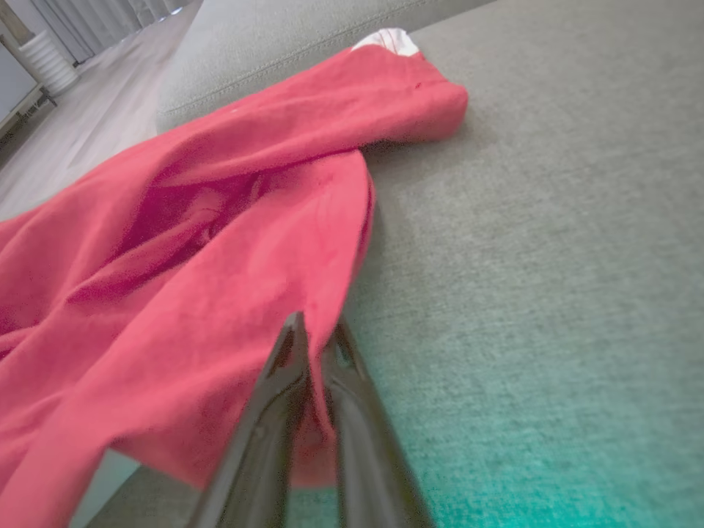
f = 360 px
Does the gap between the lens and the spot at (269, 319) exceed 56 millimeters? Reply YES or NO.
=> YES
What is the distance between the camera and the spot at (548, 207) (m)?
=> approximately 0.119 meters
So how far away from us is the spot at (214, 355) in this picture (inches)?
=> approximately 3.5 inches
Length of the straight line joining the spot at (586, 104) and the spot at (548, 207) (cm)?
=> approximately 5.5 centimeters
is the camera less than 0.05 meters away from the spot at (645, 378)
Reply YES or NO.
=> NO
